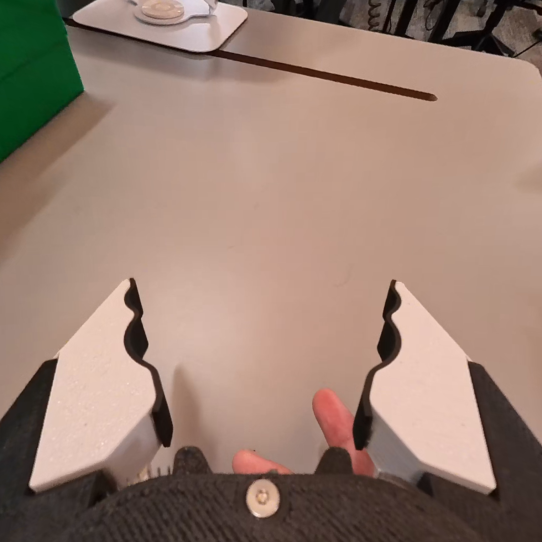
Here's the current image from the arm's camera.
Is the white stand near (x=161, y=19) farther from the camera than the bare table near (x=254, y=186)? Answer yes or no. yes
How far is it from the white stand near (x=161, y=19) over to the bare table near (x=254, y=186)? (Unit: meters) I'd say 0.358 m.
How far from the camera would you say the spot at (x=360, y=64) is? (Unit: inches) 17.4 in from the camera.
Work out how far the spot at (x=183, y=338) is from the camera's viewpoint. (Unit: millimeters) Approximately 197 mm.
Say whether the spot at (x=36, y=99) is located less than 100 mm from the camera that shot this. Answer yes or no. no
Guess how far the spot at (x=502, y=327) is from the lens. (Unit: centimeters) Estimated at 22.3 cm.
